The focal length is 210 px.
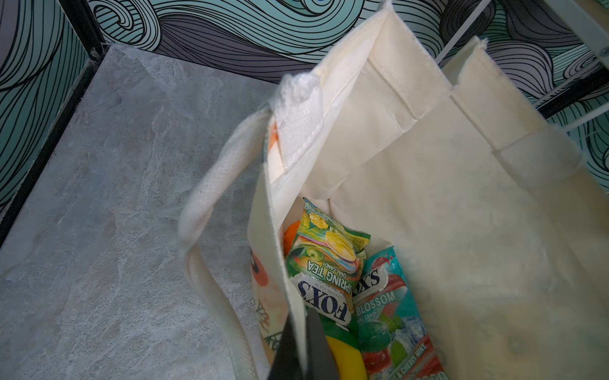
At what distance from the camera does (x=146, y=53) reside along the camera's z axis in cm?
45.0

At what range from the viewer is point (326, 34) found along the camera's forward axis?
47.3cm

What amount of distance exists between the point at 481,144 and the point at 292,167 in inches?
6.81

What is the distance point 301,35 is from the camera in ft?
1.553

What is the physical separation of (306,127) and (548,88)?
90.9cm

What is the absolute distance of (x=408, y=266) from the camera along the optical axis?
0.276 meters

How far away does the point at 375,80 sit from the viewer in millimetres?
151

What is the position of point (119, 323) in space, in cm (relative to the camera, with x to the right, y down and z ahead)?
(-22.8, 15.1, 26.8)

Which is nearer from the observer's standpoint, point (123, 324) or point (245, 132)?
point (245, 132)

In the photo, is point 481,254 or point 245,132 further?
point 481,254

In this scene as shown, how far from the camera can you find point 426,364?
23.4 centimetres

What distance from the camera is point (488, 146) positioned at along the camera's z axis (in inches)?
6.89

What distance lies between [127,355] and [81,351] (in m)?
0.049

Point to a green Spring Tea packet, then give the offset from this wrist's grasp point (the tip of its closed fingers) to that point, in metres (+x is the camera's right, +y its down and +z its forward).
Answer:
[326, 263], offset (0.034, 0.031, 0.180)

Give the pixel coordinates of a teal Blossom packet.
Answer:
[385,316]

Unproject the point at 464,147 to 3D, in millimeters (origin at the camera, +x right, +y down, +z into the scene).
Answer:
(144, -39, 187)

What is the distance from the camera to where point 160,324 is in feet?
0.916

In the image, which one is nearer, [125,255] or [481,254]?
[481,254]

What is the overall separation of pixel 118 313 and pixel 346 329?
0.288 meters
